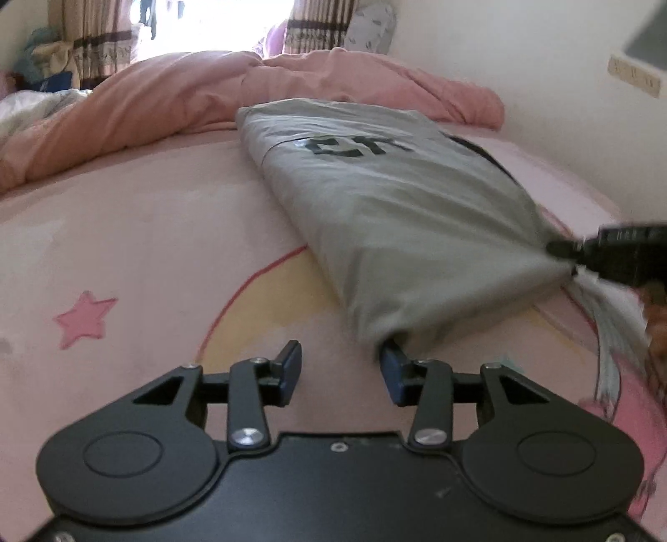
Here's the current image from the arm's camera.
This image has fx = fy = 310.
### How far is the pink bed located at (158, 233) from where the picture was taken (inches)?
around 9.4 in

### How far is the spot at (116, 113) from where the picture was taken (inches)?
around 14.9 in

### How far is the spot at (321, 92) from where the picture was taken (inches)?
around 24.6 in

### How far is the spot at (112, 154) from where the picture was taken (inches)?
around 16.2 in

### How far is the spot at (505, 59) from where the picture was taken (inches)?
around 47.6 in

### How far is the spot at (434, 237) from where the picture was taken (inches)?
around 8.1 in

